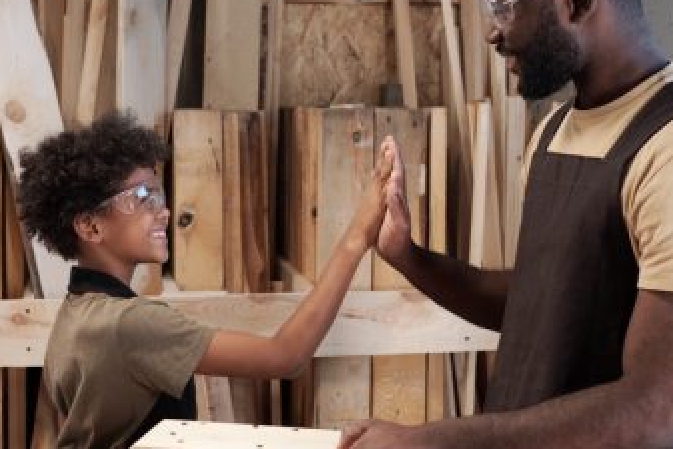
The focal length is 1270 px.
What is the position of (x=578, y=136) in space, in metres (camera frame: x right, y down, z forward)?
(0.38, -0.14, 2.03)

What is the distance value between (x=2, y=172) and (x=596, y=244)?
1.83 meters

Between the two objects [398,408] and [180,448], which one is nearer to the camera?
[180,448]

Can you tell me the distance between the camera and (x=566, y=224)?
194cm

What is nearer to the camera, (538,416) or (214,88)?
(538,416)

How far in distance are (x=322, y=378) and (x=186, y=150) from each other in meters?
0.70

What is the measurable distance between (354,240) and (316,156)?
0.83m

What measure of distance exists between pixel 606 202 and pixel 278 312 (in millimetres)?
1546

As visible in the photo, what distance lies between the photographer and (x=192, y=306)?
324 cm

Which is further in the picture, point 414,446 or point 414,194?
point 414,194

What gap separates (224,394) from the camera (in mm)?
3378

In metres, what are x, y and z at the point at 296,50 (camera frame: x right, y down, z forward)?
(-0.12, -0.52, 3.80)

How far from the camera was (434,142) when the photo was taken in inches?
134

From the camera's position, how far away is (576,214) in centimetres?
192

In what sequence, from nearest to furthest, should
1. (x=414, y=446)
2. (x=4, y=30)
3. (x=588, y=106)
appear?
(x=414, y=446), (x=588, y=106), (x=4, y=30)

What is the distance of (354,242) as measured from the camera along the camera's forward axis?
250cm

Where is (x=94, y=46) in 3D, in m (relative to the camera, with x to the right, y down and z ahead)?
(-0.64, -0.47, 3.35)

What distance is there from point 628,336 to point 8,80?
1968 millimetres

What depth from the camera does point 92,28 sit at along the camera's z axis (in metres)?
3.36

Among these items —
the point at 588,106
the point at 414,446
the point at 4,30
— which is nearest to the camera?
the point at 414,446

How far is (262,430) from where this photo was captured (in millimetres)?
1834

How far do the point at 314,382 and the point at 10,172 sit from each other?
97cm

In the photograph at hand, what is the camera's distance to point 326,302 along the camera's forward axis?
2574 mm
